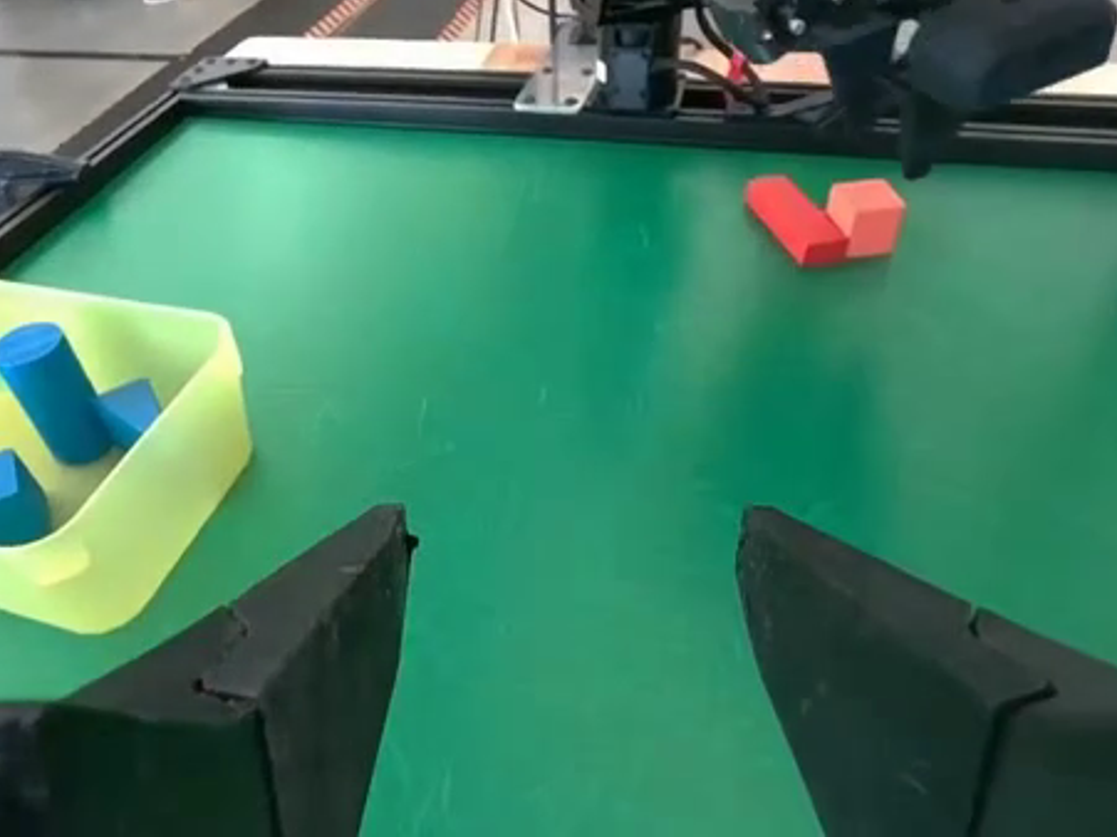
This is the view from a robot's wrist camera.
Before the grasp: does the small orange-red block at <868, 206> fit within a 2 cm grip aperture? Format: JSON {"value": false}
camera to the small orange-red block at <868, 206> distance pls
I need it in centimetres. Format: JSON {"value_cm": 43.3}
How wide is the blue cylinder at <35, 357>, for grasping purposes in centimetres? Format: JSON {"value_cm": 2.9}
